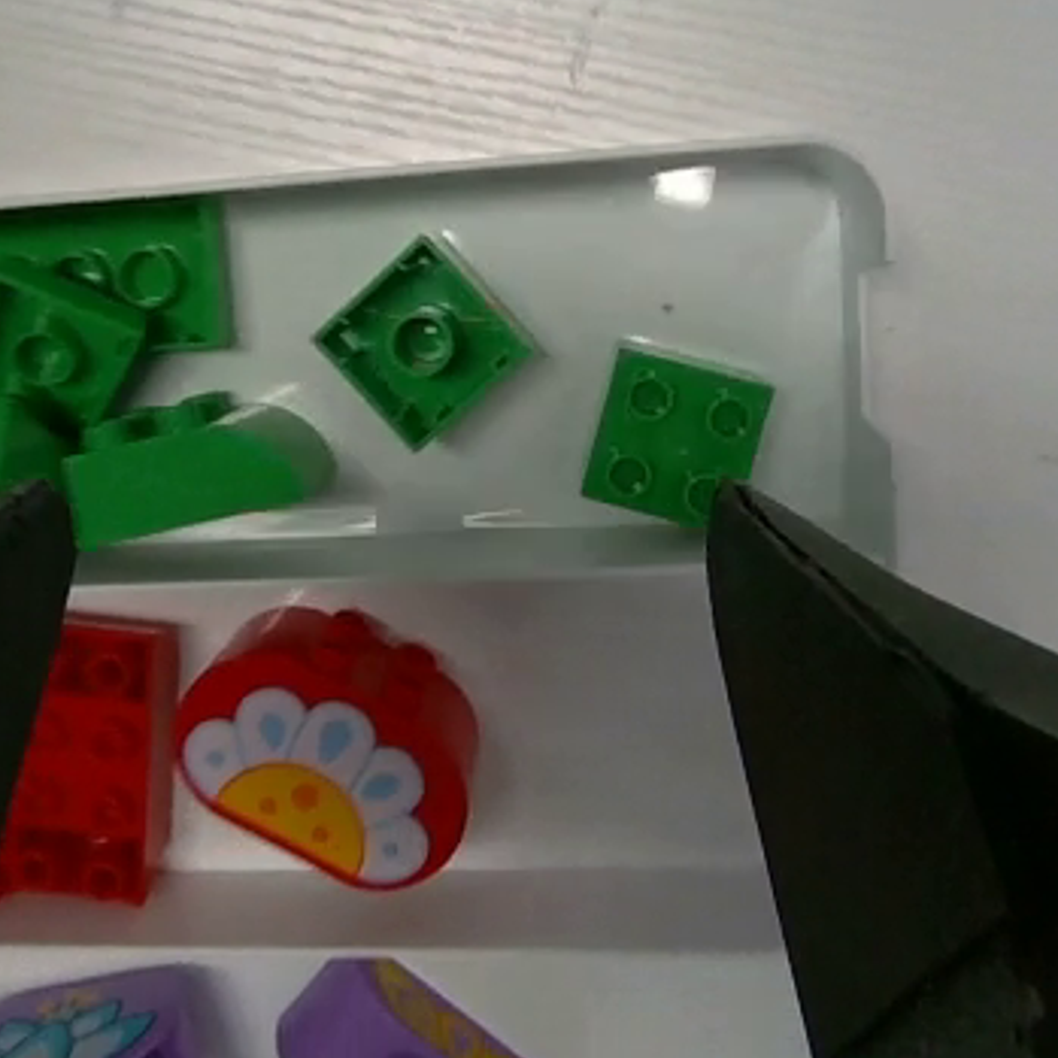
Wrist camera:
- If this photo were mirrored top-to-bottom, would the green studded plastic brick @ 683,419 appear on the right or left of the green lego @ 419,341?
A) left
B) right
- B
- Turning the picture a quarter turn counterclockwise, is the green studded plastic brick @ 683,419 then above or below the green lego @ 419,341?
A) above
B) below
- A
